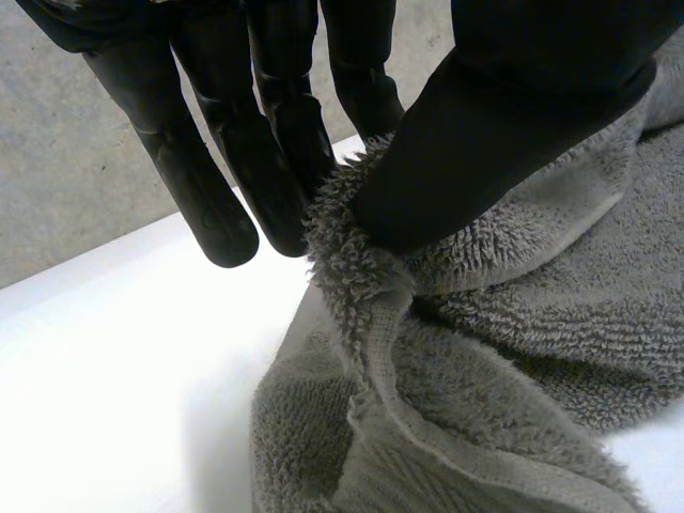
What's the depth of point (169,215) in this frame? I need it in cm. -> about 65.0 cm
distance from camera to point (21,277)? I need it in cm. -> about 58.0 cm
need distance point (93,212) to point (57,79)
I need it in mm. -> about 177 mm
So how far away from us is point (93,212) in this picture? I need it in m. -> about 0.601 m
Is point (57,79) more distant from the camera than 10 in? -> yes
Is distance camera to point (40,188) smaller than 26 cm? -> no
